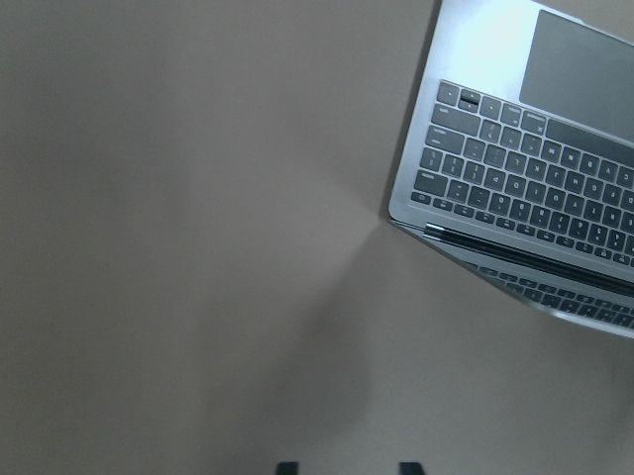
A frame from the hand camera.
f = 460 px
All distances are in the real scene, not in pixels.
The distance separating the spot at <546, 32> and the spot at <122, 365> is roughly 433 mm.
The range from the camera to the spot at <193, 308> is 343 mm.
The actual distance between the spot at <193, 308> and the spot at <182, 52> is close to 192 mm.
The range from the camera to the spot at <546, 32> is 389 mm.
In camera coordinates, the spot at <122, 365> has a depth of 333 mm.
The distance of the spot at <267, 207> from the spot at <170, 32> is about 149 mm.
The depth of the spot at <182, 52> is 345 mm.
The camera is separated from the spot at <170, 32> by 344 mm.
